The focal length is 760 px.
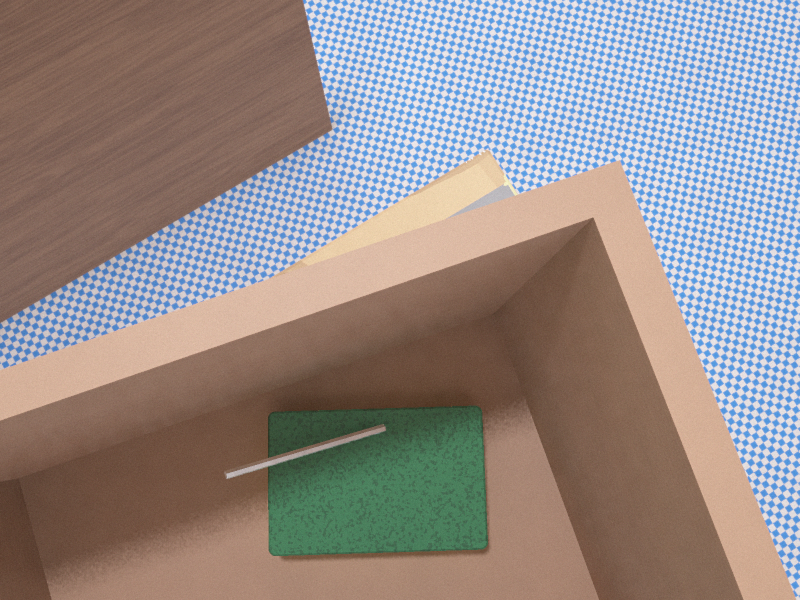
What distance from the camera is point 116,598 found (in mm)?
403

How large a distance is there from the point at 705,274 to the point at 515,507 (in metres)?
0.81

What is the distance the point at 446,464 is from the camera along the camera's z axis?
0.39m

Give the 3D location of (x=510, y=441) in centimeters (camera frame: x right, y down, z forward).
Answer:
(6.0, 7.7, 41.6)

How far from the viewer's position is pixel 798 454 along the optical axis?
1.07m

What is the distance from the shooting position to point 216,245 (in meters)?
1.11

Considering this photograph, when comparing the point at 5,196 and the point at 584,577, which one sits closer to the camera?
the point at 584,577

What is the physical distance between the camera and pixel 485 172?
440 mm

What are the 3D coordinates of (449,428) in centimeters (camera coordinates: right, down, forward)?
(2.5, 6.6, 39.0)

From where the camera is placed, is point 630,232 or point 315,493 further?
point 315,493

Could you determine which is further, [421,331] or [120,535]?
[120,535]

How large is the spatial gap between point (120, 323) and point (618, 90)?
81.3 cm

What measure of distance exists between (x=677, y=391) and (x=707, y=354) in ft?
3.16

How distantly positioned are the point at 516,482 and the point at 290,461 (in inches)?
4.83

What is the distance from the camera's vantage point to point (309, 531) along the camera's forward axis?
38.3cm

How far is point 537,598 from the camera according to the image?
404 millimetres

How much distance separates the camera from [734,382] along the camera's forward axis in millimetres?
1087

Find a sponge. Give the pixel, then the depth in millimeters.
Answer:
[378, 482], 386 millimeters
